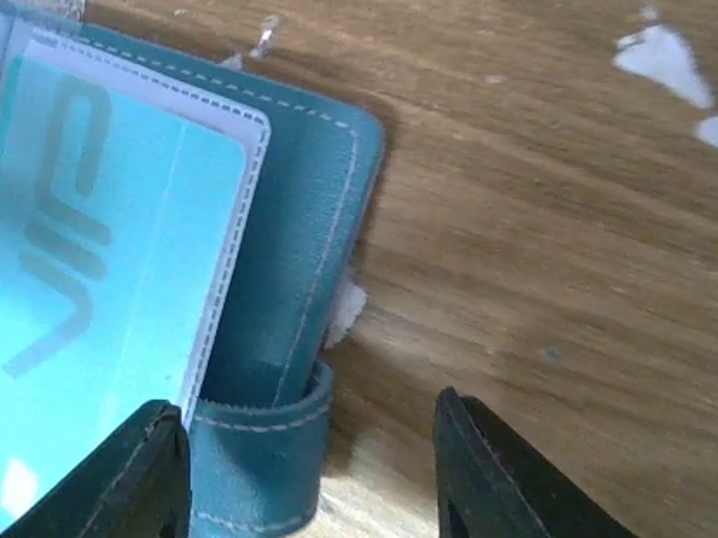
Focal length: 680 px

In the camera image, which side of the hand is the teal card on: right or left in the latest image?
Left
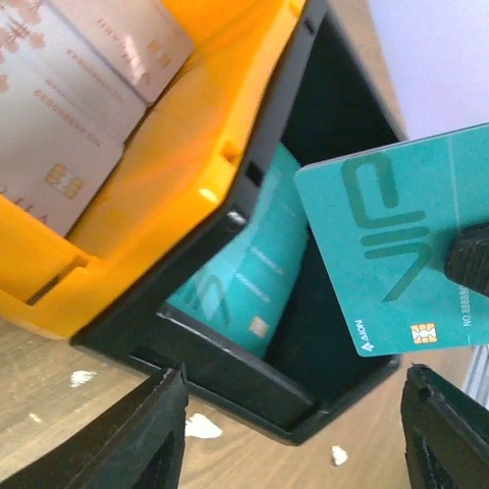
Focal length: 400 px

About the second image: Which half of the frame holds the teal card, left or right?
Right
